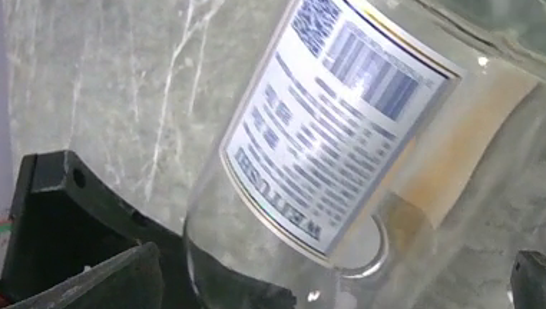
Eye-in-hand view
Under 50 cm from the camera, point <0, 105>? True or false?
false

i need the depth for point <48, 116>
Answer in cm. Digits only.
58.1

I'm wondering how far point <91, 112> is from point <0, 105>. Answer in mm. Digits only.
236

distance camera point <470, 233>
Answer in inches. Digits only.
8.8

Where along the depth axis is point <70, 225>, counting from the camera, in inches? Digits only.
9.3

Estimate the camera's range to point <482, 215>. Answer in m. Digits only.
0.218

